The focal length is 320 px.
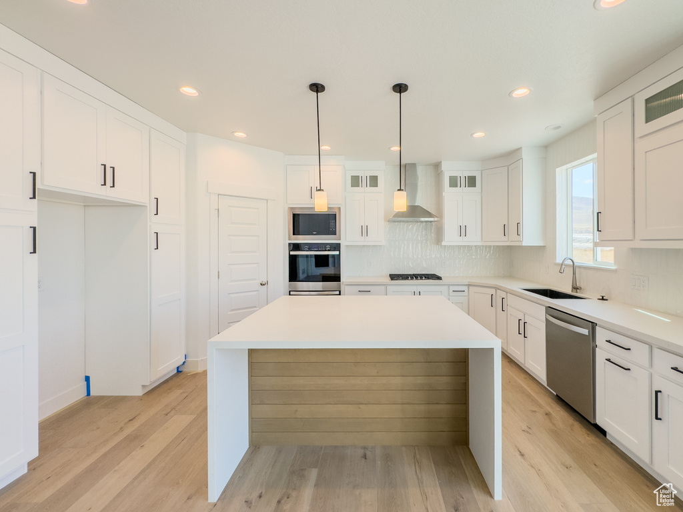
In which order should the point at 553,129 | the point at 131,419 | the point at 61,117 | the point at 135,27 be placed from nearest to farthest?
the point at 135,27 < the point at 61,117 < the point at 131,419 < the point at 553,129

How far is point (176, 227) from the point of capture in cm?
318

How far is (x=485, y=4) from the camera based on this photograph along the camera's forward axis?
1.53 metres

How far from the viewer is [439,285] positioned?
13.6ft

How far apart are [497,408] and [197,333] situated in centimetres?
292

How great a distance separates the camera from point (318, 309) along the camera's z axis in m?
2.27

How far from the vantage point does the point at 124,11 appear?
1.59 meters

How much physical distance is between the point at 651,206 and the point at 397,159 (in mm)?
2740

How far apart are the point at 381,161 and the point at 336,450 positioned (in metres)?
3.47

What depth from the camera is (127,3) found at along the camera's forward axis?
5.05 ft

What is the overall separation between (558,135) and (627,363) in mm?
2444

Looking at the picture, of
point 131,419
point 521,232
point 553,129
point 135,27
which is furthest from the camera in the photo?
point 521,232

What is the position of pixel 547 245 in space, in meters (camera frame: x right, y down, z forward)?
(2.41, -0.12, 3.71)

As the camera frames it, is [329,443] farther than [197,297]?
No

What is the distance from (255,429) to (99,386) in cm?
174

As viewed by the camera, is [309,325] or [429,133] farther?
[429,133]

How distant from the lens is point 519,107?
2.67 m

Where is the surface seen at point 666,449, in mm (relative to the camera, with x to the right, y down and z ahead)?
(1677, 996, 1633)

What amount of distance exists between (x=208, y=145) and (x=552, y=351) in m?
3.83

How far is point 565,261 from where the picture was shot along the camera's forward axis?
3.08 metres

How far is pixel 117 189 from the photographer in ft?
8.21

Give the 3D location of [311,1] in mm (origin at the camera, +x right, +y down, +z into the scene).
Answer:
(-146, -1221, 1520)

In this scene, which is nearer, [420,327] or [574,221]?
[420,327]
